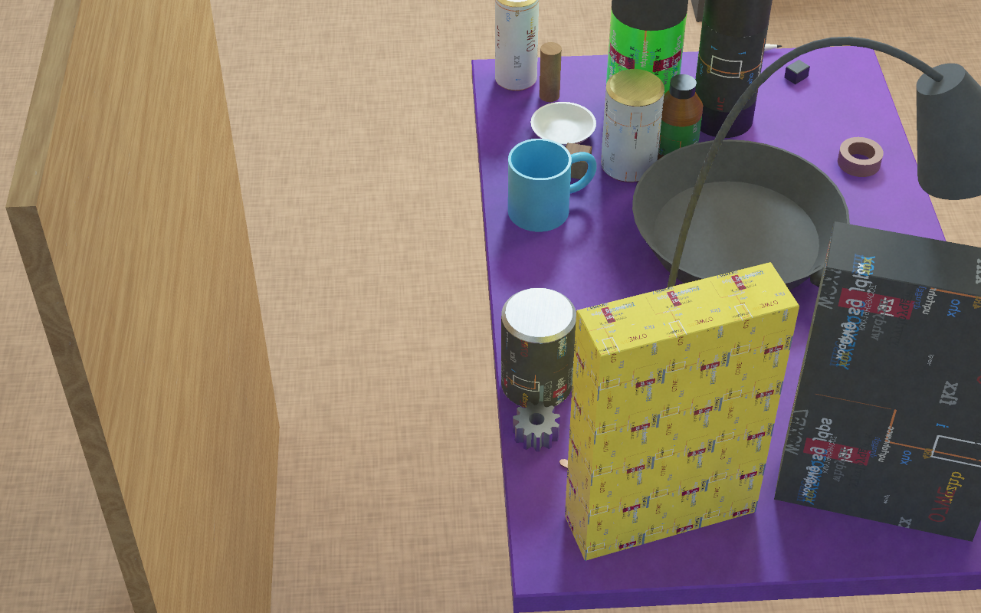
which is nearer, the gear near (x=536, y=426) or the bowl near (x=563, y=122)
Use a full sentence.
Between the gear near (x=536, y=426) and the bowl near (x=563, y=122), the lens is nearest to the gear.
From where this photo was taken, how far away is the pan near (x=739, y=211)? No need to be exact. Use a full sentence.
Measured from the camera, the pan near (x=739, y=211) is 1.7 meters away.
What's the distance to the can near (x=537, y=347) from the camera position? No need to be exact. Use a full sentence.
Along the camera's viewing axis, the can near (x=537, y=347) is 1.5 meters out.
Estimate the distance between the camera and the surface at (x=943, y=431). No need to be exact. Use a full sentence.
The estimated depth of the surface at (x=943, y=431) from the camera is 1.3 meters.
